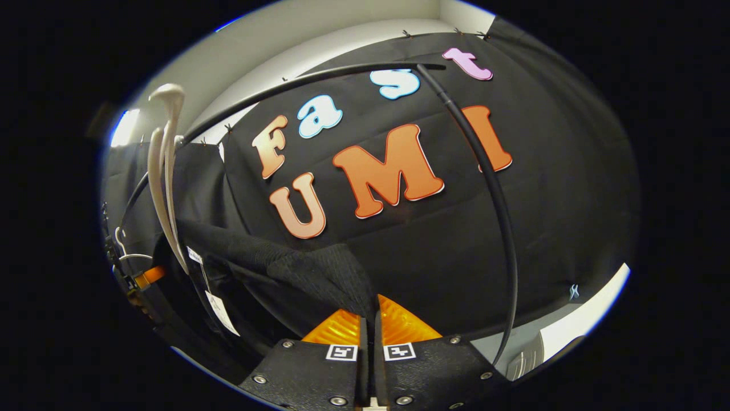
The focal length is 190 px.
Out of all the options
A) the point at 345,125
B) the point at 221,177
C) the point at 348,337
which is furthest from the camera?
the point at 221,177

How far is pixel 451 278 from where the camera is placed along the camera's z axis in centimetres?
67.1

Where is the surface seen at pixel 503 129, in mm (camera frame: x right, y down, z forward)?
(605, -402, 554)

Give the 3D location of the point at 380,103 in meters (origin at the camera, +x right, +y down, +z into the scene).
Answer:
(0.065, -0.551, 0.696)

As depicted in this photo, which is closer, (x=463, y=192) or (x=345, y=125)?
(x=463, y=192)

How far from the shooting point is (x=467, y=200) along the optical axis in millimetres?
634

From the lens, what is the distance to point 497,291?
60.3cm

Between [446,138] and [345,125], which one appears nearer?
[446,138]

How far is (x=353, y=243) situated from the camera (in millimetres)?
800

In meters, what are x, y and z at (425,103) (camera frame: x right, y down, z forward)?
(0.256, -0.527, 0.635)

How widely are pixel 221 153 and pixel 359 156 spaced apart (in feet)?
4.119

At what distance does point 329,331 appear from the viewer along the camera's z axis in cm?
8.3

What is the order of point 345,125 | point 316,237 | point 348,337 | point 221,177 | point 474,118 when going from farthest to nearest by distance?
point 221,177, point 316,237, point 345,125, point 474,118, point 348,337

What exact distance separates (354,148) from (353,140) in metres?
0.046

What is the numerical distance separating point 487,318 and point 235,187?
1846mm

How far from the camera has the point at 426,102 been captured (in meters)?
0.633

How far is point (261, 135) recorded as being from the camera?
93.8cm

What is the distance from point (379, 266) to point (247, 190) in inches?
38.77

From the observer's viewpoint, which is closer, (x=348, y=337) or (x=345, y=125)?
(x=348, y=337)

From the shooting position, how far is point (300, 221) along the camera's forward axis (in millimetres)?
889

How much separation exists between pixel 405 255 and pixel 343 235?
11.55 inches

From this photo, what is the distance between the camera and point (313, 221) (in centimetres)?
85.8

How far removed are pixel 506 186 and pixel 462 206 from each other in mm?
236
